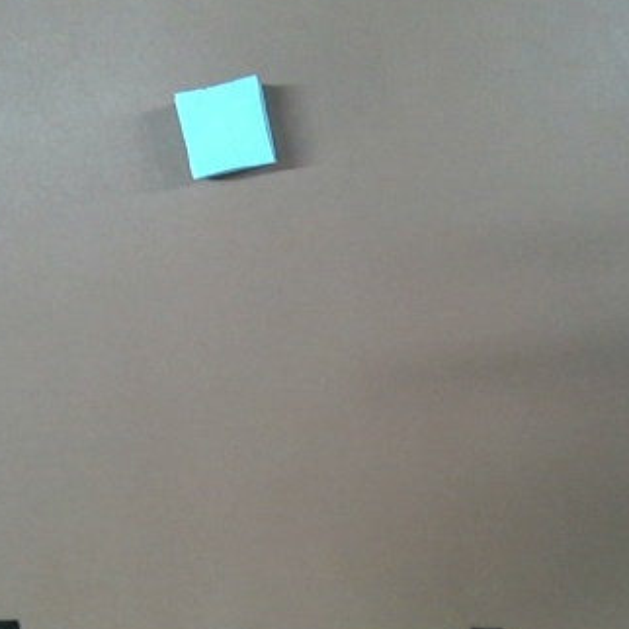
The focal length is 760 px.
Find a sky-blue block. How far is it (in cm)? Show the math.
Pixel: (223, 118)
Endpoints: (217, 87), (234, 171)
Apparent size = √((234 − 217)² + (171 − 87)²) = 86 px
True size ≈ 5.7 cm
Distance = focal length × true size ÷ apparent size = 760 × 5.7 ÷ 86 = 50.4 cm
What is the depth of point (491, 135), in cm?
58.1
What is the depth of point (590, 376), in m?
0.629
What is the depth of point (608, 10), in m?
0.556
